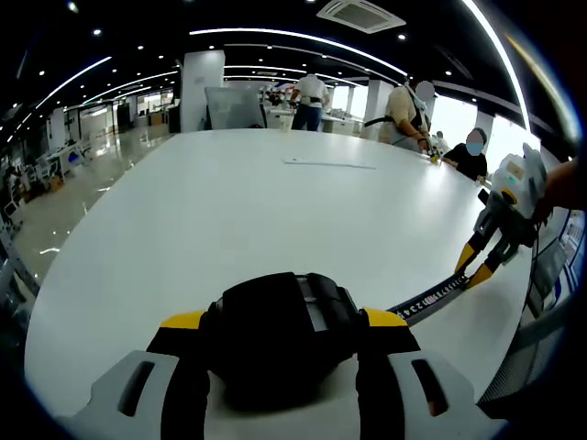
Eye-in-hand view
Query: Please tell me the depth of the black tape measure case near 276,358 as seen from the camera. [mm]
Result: 64 millimeters
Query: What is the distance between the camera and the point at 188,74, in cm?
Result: 291.3 centimeters
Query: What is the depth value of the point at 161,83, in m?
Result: 3.372 meters
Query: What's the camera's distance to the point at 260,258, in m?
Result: 0.218 meters
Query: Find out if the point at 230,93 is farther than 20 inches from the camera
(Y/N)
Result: Y
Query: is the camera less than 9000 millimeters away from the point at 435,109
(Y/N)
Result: Y
